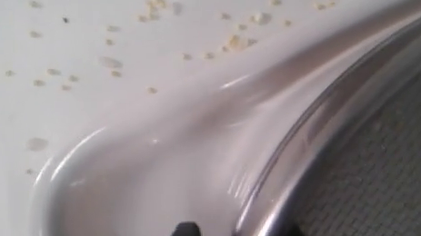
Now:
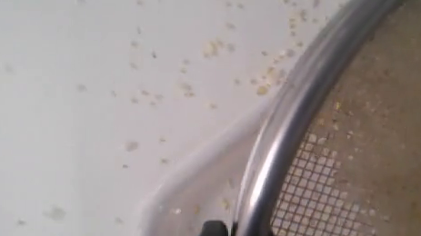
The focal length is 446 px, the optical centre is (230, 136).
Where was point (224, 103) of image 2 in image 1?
[167, 86]
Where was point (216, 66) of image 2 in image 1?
[156, 35]
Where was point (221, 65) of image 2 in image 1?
[163, 33]
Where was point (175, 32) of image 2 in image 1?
out of view
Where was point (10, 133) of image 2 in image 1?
out of view
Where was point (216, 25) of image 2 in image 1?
out of view
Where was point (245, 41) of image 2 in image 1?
out of view
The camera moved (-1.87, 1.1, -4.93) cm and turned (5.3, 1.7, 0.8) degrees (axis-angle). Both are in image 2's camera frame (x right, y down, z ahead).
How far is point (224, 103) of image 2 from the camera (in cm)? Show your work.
In image 1: (167, 86)
Lens distortion: small
Corrected for the turn = (167, 86) rotated by (-5.3, -1.7, -0.8) degrees = (153, 128)
Parallax in x = 153 - 224 = -71 px
Pixels from centre = 153 - 230 = -77 px
Depth = (focal length · move right - pixels from centre · move ahead) / parallax = (446 · (-1.87) - (-77) · (-4.93)) / (-71) = (-834.02 - 379.61) / (-71) = -1213.63 / (-71) = 17.1 cm
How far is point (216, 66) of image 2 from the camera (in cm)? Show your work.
In image 1: (156, 35)
Lens distortion: small
Corrected for the turn = (156, 35) rotated by (-5.3, -1.7, -0.8) degrees = (143, 78)
Parallax in x = 143 - 216 = -73 px
Pixels from centre = 143 - 230 = -87 px
Depth = (focal length · move right - pixels from centre · move ahead) / parallax = (446 · (-1.87) - (-87) · (-4.93)) / (-73) = (-834.02 - 428.91) / (-73) = -1262.93 / (-73) = 17.3 cm
